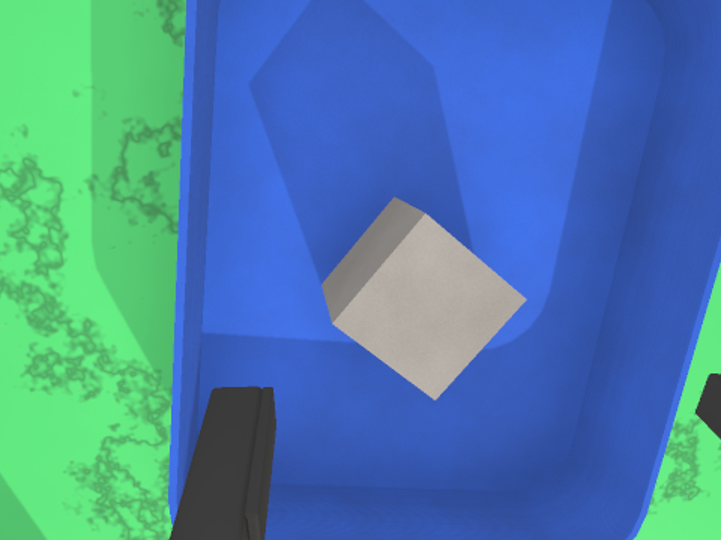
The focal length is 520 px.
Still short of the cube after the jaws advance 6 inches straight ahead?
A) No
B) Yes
A) No

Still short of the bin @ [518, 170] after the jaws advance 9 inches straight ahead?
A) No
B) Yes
A) No

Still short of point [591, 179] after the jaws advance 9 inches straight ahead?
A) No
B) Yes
A) No

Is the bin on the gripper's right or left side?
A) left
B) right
B) right

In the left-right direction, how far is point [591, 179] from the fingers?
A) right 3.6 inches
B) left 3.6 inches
A) right 3.6 inches

